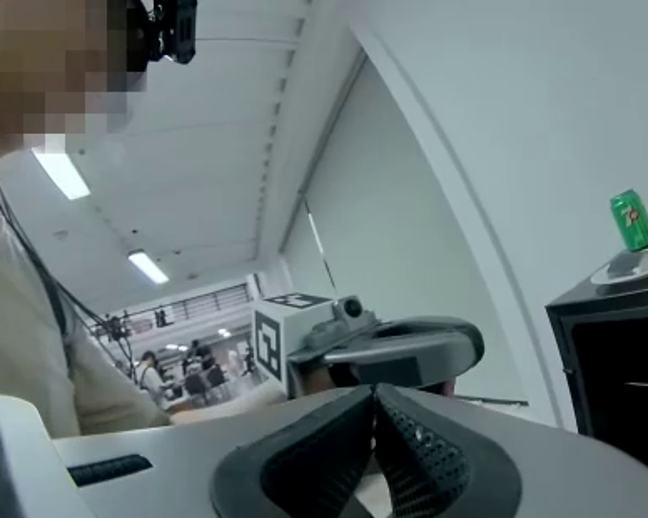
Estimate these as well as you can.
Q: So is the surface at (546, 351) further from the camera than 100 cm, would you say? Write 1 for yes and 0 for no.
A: 0
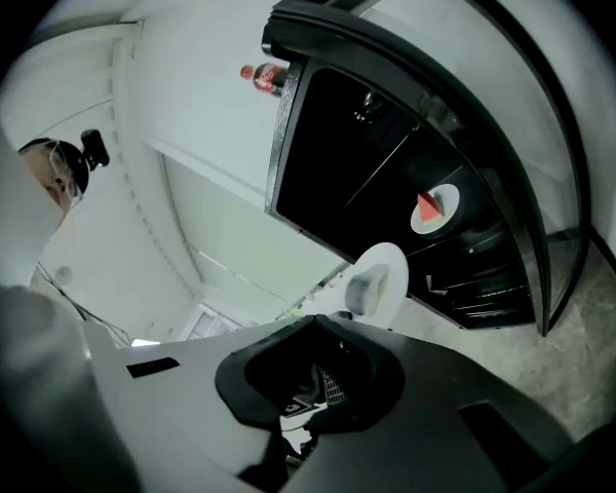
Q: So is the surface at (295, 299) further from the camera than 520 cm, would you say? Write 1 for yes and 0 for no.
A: 0
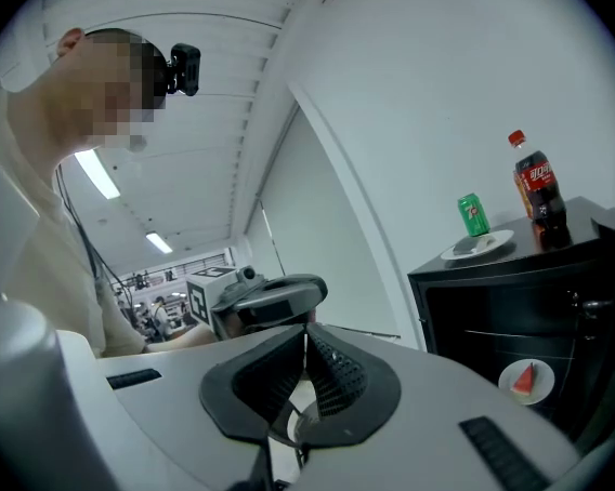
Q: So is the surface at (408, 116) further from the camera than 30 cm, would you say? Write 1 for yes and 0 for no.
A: 1
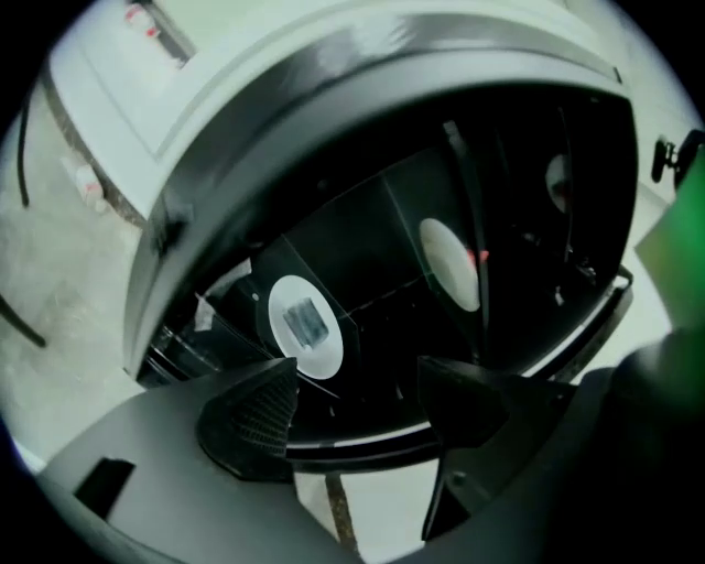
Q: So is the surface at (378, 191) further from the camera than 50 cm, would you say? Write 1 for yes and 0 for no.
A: 0
